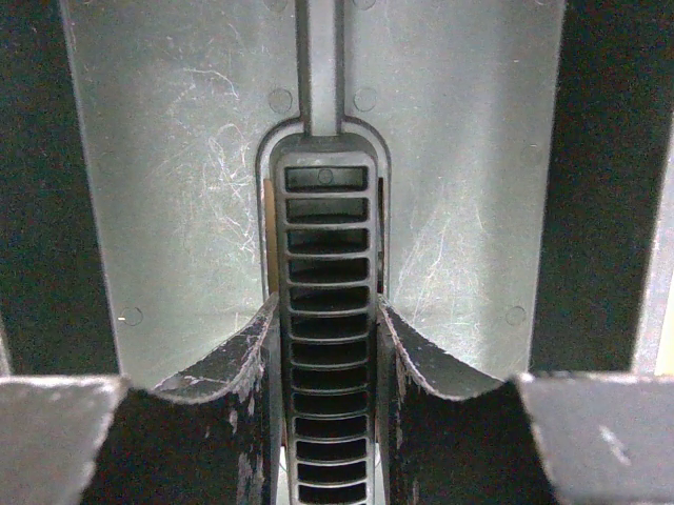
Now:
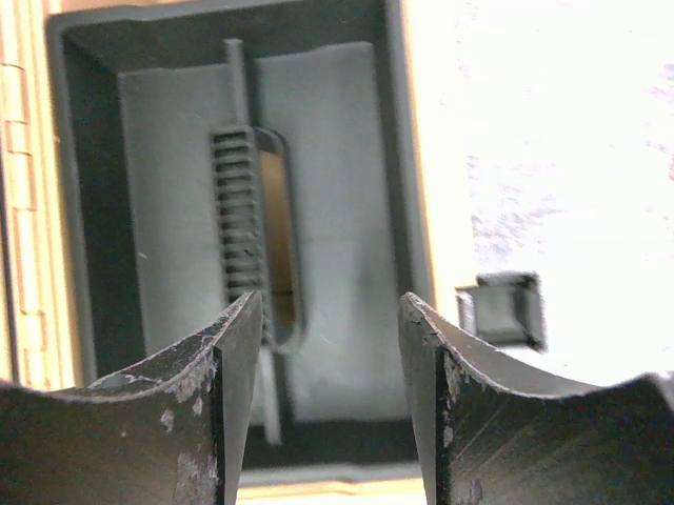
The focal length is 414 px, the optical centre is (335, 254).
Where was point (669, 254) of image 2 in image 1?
out of view
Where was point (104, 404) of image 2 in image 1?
on the gripper
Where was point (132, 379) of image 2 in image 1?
on the gripper
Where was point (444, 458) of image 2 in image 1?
on the gripper
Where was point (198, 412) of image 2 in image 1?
on the gripper
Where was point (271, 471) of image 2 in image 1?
out of view
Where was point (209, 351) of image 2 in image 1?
on the gripper
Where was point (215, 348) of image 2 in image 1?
on the gripper
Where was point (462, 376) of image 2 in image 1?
on the gripper
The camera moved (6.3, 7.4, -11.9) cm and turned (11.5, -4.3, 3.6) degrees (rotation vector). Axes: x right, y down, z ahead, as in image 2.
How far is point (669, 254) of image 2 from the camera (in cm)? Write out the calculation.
Same point in image 1: out of view, so can't triangulate
Depth by eye ~ 40.4 cm
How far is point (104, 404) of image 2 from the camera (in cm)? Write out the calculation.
Same point in image 1: it moves with the camera, so can't triangulate
Depth by eye ~ 4.8 cm
